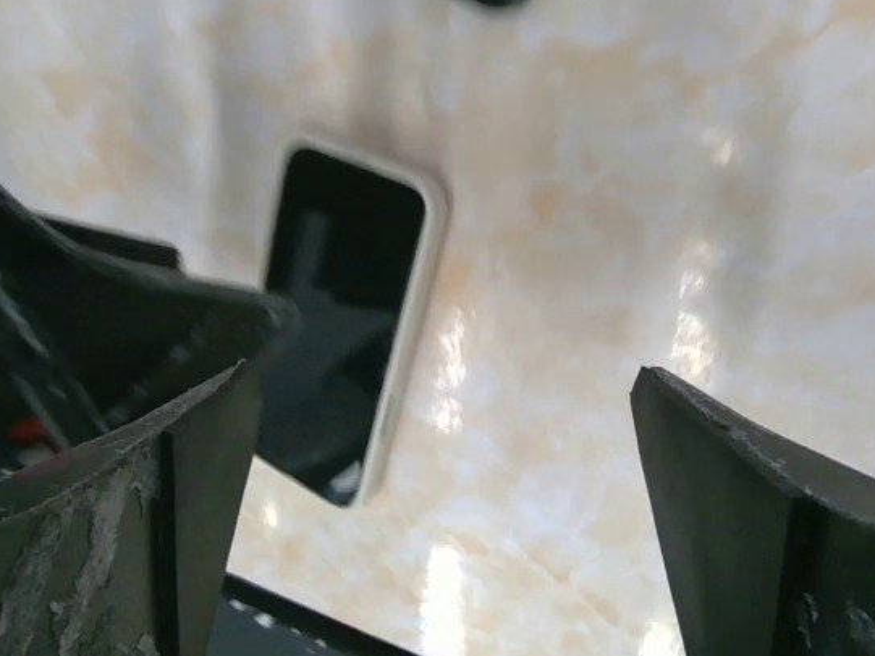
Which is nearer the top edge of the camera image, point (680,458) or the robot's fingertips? the robot's fingertips
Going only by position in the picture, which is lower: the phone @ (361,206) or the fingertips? the fingertips
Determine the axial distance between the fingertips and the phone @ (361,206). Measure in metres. 0.117 metres
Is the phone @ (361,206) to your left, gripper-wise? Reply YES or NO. YES
